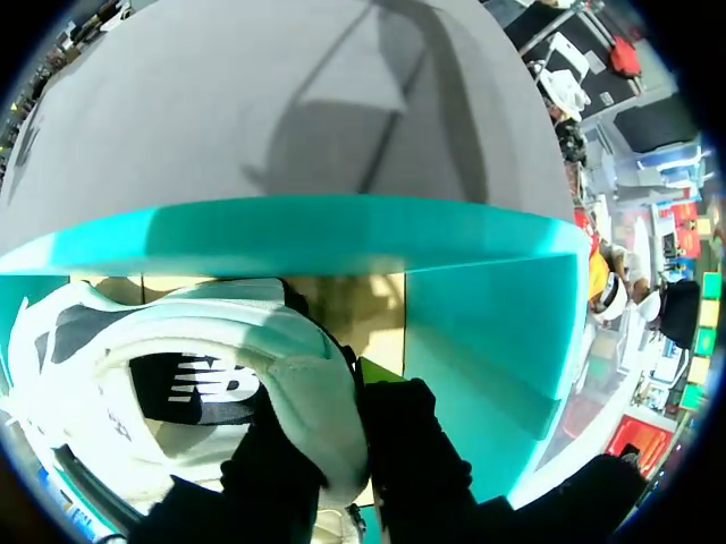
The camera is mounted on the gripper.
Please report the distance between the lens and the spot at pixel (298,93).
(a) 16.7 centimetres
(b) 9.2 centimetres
a
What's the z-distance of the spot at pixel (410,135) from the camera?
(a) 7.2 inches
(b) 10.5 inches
a
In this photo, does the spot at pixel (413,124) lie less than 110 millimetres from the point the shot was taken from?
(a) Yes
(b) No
b
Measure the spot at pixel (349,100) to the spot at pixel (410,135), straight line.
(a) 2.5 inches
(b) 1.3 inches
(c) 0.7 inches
a
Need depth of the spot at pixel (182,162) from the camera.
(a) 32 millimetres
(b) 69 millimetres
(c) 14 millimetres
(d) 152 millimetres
d
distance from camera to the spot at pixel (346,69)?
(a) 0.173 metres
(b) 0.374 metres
a
